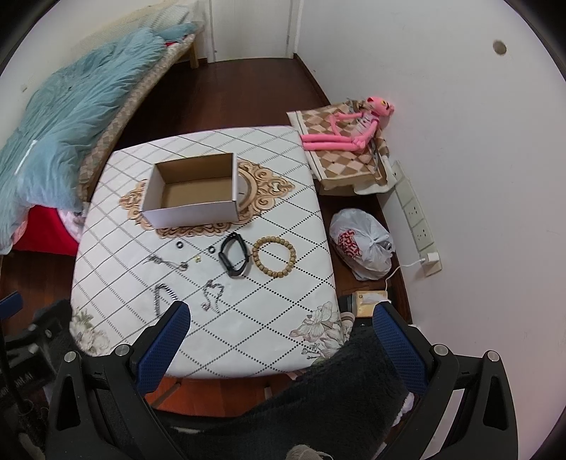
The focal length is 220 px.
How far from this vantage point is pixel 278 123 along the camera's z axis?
48.57 inches

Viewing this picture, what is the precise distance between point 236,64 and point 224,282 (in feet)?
7.638

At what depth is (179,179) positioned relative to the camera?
0.434 metres

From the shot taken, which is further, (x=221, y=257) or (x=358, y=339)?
(x=221, y=257)

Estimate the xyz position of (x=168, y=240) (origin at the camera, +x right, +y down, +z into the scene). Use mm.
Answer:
(-220, -1, 387)

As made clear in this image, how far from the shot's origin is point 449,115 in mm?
408

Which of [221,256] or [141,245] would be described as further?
[141,245]

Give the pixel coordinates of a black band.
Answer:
(234, 256)

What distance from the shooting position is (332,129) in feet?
2.873

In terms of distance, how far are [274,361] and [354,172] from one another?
71.9cm

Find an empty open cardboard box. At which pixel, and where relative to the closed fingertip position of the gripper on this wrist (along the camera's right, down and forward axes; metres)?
(192, 191), offset (-0.191, -0.142, 0.306)

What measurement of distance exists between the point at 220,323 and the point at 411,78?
2.980 feet

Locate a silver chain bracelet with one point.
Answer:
(161, 295)

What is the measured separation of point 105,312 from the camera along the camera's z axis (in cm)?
31.2

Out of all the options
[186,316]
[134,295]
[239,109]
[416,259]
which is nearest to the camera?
[186,316]

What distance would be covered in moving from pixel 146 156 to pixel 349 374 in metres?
0.655

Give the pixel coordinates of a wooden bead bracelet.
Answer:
(274, 257)

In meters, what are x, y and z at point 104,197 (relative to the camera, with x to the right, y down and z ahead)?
(-0.456, -0.110, 0.418)

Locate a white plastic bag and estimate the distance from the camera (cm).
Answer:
(364, 243), 70.8 cm

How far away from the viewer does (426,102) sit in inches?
18.82

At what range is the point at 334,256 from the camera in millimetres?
862

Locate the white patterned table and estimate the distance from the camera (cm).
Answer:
(283, 283), 37.0 cm

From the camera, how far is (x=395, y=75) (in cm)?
56.9
